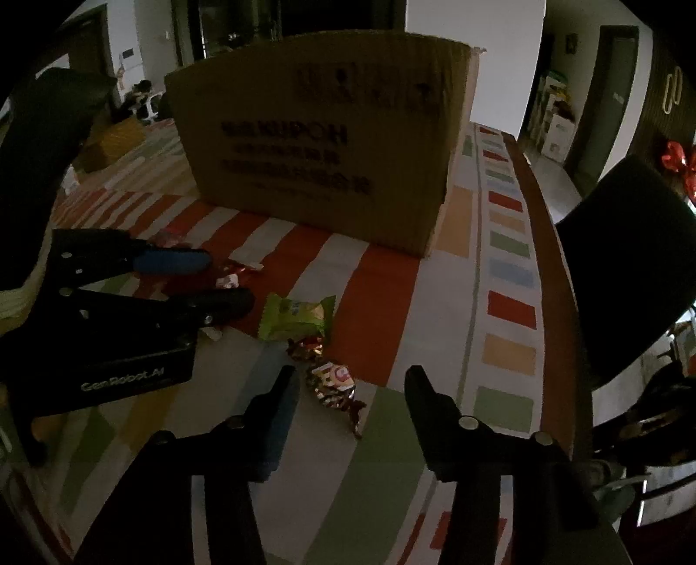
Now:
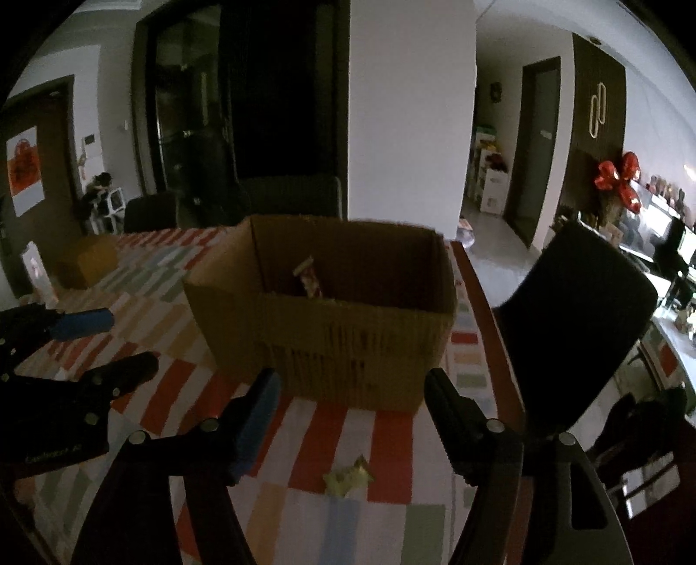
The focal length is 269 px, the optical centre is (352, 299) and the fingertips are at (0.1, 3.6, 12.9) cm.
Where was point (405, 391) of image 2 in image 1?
[408, 193]
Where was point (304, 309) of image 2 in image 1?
[274, 52]
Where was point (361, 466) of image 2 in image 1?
[321, 306]
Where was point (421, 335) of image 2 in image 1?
[421, 61]
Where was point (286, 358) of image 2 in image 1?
[255, 142]
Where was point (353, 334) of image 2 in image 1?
[327, 74]
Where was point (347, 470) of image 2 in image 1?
[297, 303]
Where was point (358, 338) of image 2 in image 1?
[334, 80]
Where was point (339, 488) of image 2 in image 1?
[278, 321]
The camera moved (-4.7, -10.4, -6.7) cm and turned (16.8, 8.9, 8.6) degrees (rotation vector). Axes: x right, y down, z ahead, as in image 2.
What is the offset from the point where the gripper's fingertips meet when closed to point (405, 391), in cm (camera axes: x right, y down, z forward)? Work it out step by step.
Same point in image 1: (408, 193)
Lens distortion: too large to triangulate
Depth ≈ 23.5 cm
Right of the camera ≈ 4.9 cm
Down from the camera ≈ 8.5 cm
From the fingertips = (right, down, depth) − fingertips = (4.9, 8.5, 23.5) − (0.1, 3.6, 12.9) = (4.8, 4.9, 10.6) cm
If I closed now, would that point be between the fingertips? no
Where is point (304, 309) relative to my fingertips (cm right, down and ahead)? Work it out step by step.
Same point in image 1: (274, 52)
Lens distortion: too large to triangulate
Depth ≈ 18.9 cm
Right of the camera = (x − centre x) × depth ÷ focal length = (304 − 352) × 18.9 ÷ 269 = -3.4 cm
Down from the camera = (y − centre y) × depth ÷ focal length = (309 − 299) × 18.9 ÷ 269 = 0.7 cm
From the fingertips = (right, down, depth) − fingertips = (-3.4, 0.7, 18.9) − (0.1, 3.6, 12.9) = (-3.5, -2.9, 6.0) cm
If I closed now, would that point be between the fingertips? no
